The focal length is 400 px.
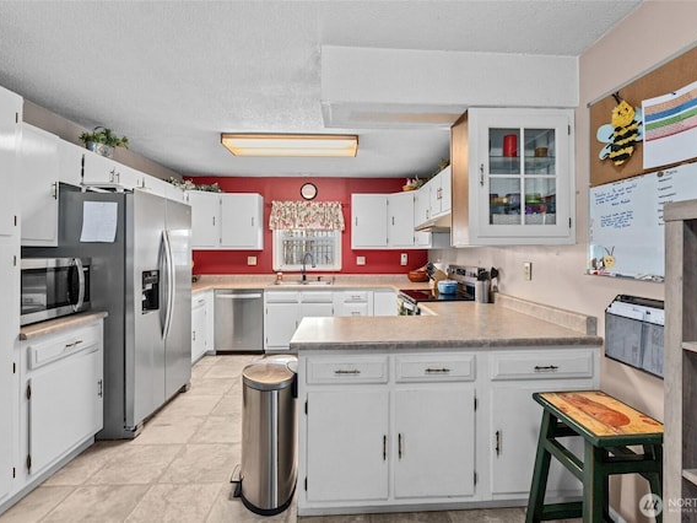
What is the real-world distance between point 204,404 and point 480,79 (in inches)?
127

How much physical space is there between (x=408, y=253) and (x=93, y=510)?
174 inches

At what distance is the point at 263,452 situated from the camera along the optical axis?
78.6 inches

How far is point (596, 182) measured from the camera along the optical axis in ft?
6.39

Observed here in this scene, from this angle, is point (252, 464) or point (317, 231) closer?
point (252, 464)

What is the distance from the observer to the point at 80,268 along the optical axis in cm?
265

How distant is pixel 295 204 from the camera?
215 inches

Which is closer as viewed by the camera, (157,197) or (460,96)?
(460,96)

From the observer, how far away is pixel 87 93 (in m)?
2.78

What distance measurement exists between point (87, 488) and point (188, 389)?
153 cm

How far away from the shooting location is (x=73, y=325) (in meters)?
2.43

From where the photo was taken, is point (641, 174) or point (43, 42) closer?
point (641, 174)

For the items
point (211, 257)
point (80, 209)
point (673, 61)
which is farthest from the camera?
point (211, 257)

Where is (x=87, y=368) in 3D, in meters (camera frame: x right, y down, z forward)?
(-1.68, 0.69, 2.60)

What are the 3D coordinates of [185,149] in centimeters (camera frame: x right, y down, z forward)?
(-167, -115, 412)

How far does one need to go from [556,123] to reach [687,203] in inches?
56.0

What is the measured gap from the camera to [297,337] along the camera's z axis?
1.97 meters

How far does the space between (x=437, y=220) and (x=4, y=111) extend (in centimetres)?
288

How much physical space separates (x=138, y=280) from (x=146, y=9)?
1.74 metres

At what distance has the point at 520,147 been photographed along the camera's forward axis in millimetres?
2217

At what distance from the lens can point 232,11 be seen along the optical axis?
5.92 ft

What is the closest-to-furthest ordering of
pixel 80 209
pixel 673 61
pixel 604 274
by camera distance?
pixel 673 61 → pixel 604 274 → pixel 80 209

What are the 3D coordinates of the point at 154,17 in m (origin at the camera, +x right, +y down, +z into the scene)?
(-0.91, -1.14, 1.88)
